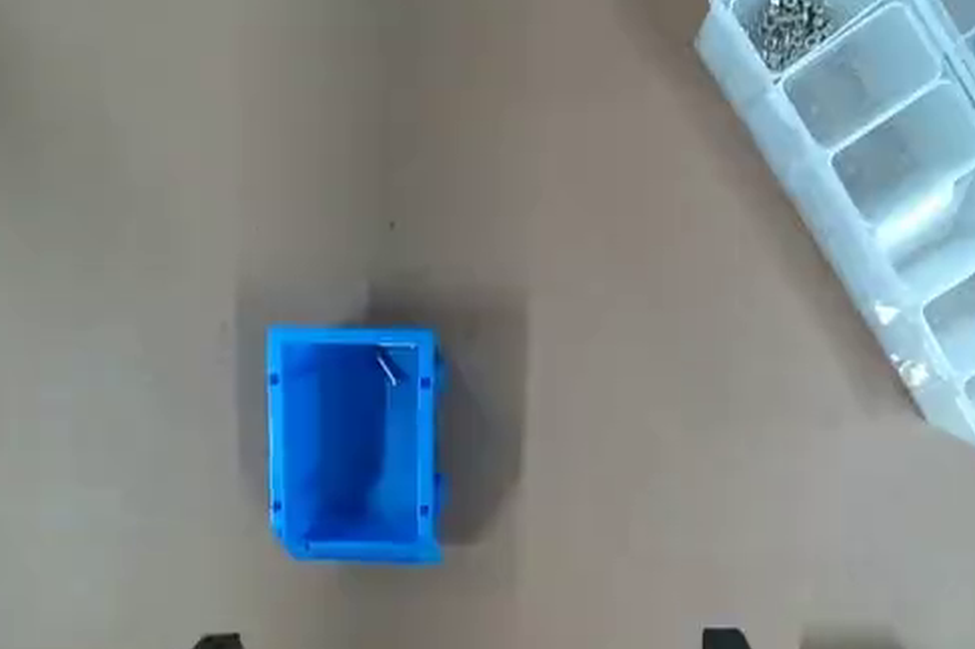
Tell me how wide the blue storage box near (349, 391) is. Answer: 11.4 cm
